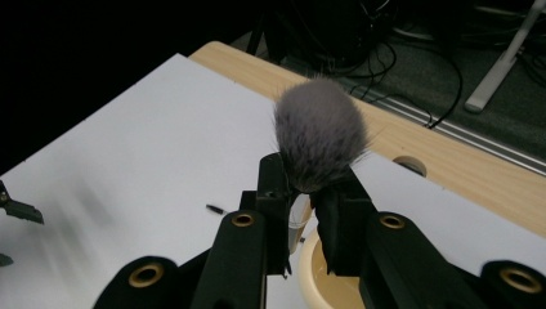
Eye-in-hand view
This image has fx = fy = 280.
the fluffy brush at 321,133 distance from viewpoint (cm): 7.6
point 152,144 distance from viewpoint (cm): 49.3
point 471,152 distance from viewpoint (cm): 39.3
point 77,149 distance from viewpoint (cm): 52.2
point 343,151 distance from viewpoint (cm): 7.7
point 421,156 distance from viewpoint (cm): 40.5
